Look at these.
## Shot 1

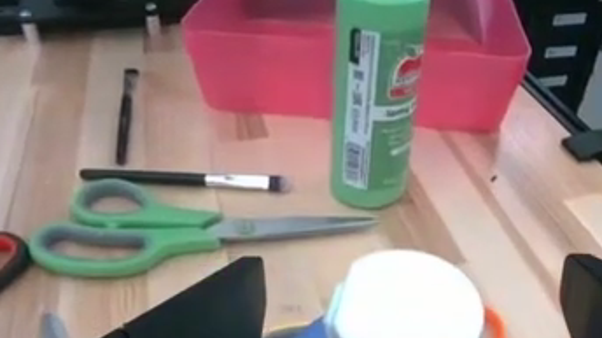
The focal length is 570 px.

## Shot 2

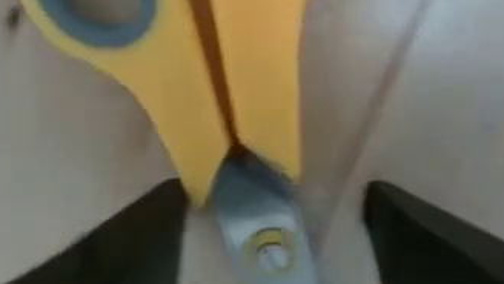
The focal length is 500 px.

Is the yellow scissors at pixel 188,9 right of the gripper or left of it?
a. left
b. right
a. left
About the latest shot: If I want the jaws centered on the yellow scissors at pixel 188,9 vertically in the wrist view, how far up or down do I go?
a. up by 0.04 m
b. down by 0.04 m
a. up by 0.04 m
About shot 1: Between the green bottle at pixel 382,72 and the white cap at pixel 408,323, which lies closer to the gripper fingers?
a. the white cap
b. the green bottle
a. the white cap
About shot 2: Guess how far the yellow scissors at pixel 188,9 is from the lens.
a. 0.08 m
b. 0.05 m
a. 0.08 m
